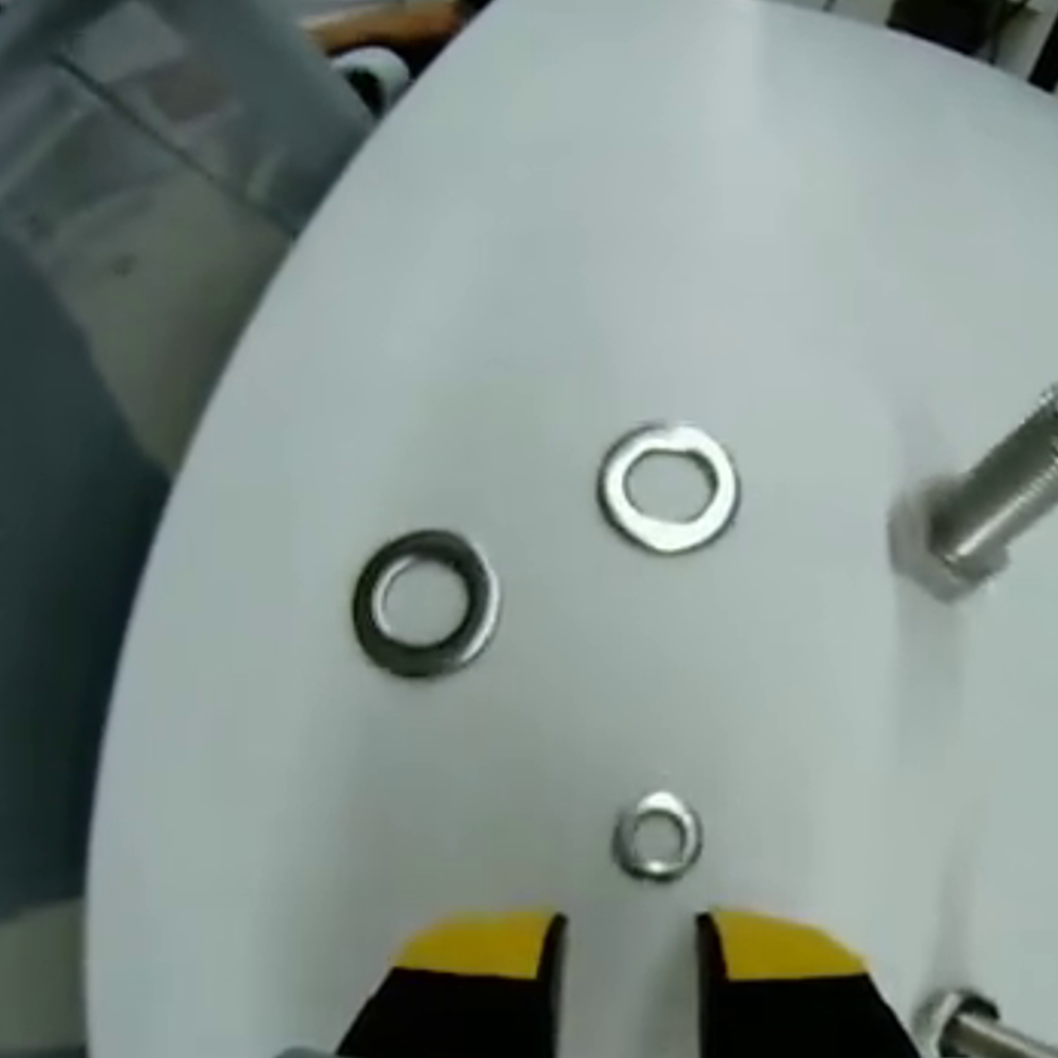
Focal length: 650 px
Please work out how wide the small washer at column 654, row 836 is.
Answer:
Looks like 20 millimetres.
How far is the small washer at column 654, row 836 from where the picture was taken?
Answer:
I'd say 134 millimetres.
